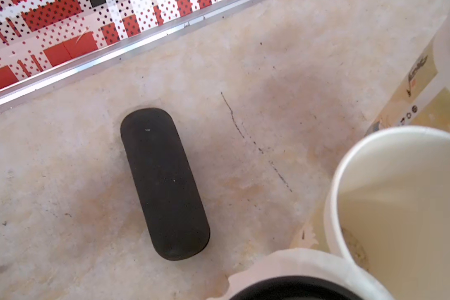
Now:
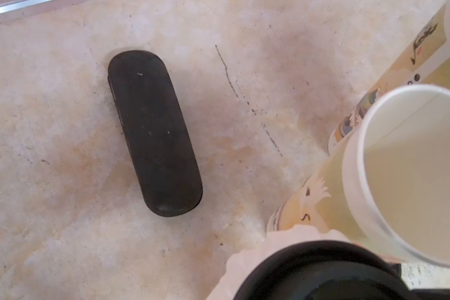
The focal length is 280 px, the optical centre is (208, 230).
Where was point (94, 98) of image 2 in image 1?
[111, 154]
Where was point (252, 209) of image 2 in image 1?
[262, 246]
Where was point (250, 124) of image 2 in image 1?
[258, 163]
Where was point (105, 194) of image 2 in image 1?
[120, 241]
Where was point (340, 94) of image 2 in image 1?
[350, 124]
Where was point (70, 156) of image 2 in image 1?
[89, 207]
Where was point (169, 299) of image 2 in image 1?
out of view
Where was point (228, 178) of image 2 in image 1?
[237, 217]
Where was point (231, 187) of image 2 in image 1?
[240, 226]
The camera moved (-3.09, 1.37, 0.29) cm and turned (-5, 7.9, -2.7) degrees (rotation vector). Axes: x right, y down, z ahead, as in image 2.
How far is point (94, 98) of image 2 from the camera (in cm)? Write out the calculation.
Match in image 1: (111, 154)
Lens distortion: small, but non-square pixels can throw off triangulation
Depth ~ 29.5 cm
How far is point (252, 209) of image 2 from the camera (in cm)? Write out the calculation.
Match in image 1: (262, 246)
Lens distortion: small
Without the rotation = (262, 246) rotated by (5, -7.9, 2.7) degrees = (222, 223)
Disparity in x = 222 - 252 = -30 px
Pixels from centre = 222 - 208 = 14 px
Depth = (focal length * move right - pixels from centre * move ahead) / disparity = (280 * (-3.09) - 14 * 0.29) / (-30) = (-865.2 - 4.06) / (-30) = -869.26 / (-30) = 29.0 cm
